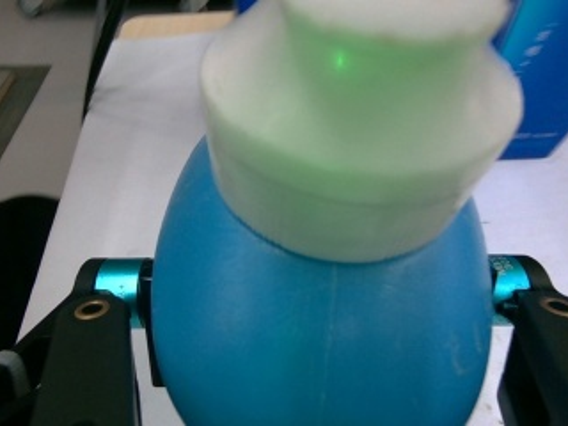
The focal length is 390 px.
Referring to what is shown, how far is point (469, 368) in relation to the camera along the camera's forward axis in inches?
2.62

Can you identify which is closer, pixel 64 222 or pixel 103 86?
pixel 64 222

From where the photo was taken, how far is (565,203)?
297 millimetres

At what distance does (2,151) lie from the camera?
47.60 inches

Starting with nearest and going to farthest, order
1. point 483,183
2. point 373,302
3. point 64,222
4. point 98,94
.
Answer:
point 373,302 → point 64,222 → point 483,183 → point 98,94

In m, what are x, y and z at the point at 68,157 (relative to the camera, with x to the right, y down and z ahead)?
(-0.701, -0.182, 1.205)

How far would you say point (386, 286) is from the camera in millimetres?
64

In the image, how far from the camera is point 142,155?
31.0 cm

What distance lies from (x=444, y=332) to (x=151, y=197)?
0.25 m

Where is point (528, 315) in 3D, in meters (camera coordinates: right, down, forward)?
(0.045, 0.019, 0.074)

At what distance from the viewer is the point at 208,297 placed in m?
0.07

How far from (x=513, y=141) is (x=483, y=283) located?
27.3 cm

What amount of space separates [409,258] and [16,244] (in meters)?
0.39

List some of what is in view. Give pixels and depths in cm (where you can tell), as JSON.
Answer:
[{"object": "bottle", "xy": [327, 327], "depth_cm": 6.2}, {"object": "cap", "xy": [357, 134]}]

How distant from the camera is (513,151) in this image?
1.021 feet

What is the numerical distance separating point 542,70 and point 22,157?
139.2cm

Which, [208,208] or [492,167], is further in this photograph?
[492,167]

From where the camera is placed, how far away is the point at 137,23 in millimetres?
445
